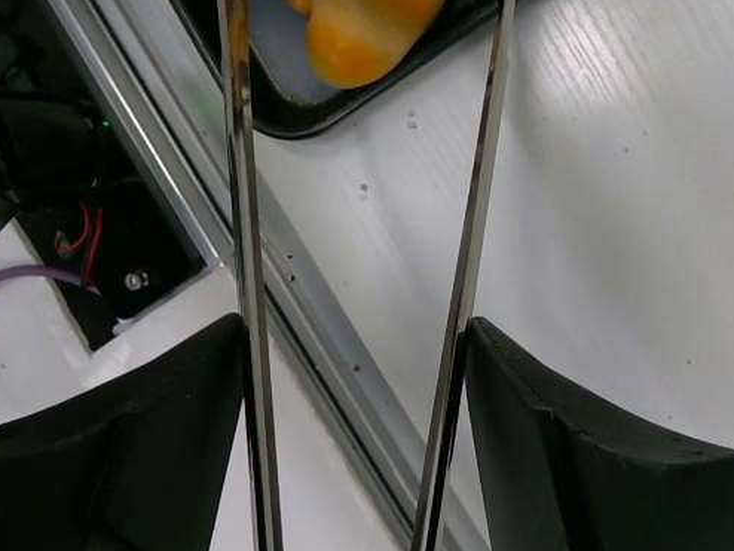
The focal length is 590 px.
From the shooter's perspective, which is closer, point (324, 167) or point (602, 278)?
point (602, 278)

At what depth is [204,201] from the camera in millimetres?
324

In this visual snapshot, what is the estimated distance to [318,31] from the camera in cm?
22.6

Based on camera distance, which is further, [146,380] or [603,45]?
[603,45]

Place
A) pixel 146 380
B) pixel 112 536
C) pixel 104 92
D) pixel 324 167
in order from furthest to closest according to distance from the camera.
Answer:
pixel 104 92 → pixel 324 167 → pixel 146 380 → pixel 112 536

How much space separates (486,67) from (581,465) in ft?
0.725

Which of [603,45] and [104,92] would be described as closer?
[603,45]

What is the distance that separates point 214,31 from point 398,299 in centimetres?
16.0

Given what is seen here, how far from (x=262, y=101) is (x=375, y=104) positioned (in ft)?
0.182

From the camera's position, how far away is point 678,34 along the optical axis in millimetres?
225

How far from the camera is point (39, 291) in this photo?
377 millimetres

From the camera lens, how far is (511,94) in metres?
0.252

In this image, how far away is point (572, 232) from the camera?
0.258 meters

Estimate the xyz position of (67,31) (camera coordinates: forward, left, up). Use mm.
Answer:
(318, 166, 135)

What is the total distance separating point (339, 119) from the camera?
0.260 m

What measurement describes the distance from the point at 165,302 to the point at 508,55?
22.9 centimetres

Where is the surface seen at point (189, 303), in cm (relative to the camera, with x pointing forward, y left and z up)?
(33.3, 10.1, -1.6)

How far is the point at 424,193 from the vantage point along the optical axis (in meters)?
0.277

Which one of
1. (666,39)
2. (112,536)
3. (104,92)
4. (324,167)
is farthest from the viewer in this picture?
(104,92)

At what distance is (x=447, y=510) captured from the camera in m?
0.317

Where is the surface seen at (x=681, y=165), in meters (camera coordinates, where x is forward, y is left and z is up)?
(0.237, -0.130, 0.046)

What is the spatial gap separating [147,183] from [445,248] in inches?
6.58

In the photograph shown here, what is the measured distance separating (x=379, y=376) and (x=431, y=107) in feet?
0.463
